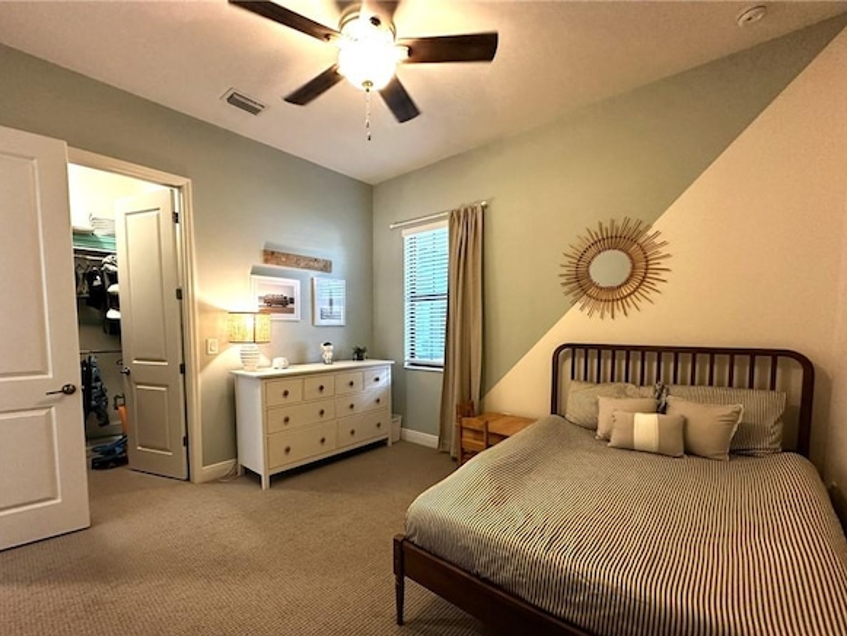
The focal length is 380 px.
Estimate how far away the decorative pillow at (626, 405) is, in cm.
233.0
